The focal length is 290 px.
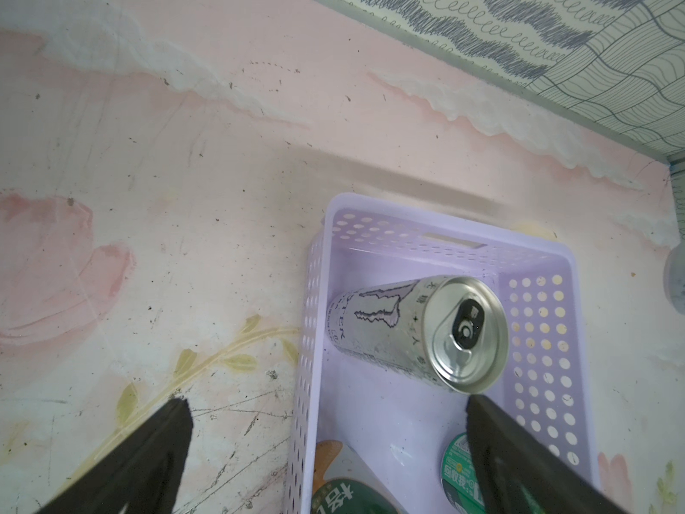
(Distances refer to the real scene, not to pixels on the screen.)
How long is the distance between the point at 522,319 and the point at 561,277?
5.8 centimetres

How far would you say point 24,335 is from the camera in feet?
0.633

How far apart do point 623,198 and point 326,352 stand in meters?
0.549

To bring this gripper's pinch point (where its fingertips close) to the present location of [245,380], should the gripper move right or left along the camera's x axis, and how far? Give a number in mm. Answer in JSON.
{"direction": "left", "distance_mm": 77}

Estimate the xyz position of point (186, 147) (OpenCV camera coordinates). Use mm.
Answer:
(-143, -94, 253)

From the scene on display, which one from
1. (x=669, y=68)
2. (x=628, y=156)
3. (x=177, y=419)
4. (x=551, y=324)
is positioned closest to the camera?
(x=177, y=419)

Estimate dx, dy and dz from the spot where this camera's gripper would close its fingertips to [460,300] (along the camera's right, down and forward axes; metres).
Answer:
(0.066, -0.027, 0.058)

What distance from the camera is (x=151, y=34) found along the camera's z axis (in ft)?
0.843

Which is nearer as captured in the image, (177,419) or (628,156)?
(177,419)

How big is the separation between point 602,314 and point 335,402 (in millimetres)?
407

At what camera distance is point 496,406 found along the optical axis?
0.291ft

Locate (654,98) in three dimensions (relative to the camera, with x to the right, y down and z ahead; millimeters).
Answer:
(487, -233, 473)

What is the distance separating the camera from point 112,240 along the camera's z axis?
22.1 cm

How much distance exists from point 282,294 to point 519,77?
1.586 feet

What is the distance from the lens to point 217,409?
0.752 feet

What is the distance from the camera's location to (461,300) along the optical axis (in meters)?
0.154

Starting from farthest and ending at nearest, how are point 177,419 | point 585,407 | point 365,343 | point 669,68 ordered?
point 669,68, point 585,407, point 365,343, point 177,419

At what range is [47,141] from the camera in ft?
0.704

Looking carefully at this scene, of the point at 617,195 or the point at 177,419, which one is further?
the point at 617,195

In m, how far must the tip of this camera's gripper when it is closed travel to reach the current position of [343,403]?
0.186

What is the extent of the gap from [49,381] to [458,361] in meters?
0.271

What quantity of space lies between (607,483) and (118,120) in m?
0.647

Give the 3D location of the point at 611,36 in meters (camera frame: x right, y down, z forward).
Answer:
(0.347, -0.268, 0.387)

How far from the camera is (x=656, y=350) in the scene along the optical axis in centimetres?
45.5

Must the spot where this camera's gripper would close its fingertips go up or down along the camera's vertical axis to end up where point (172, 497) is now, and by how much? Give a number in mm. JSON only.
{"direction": "down", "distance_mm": 18}

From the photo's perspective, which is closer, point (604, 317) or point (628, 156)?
point (604, 317)

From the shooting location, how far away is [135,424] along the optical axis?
0.685 ft
